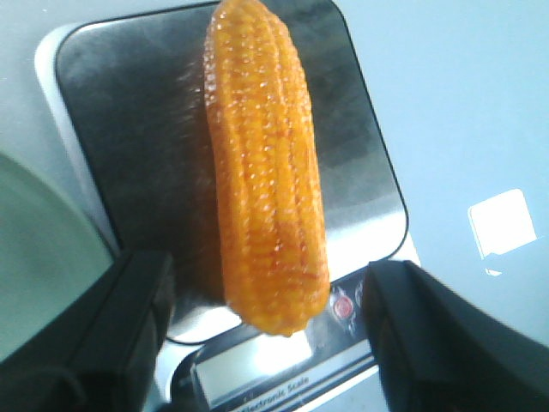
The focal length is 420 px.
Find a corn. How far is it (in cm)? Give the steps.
Pixel: (256, 93)
Endpoints: (216, 171), (316, 161)
Span in the image = √((316 − 216)² + (171 − 161)²) = 100 px
Actual span ≈ 3.9 cm
Distance = focal length × actual span / span in the image = 420 × 3.9 / 100 = 16.4 cm
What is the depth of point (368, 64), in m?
0.26
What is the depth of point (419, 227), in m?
0.27
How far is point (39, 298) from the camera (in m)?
0.18
